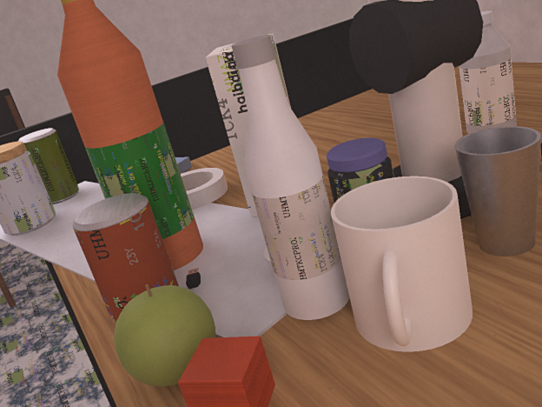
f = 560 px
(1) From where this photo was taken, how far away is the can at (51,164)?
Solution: About 95.3 cm
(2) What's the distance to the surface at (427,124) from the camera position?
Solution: About 56.1 cm
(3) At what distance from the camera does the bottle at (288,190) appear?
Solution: About 42.9 cm
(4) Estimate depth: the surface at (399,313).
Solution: About 36.0 cm
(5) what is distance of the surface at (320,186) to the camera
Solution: About 44.3 cm
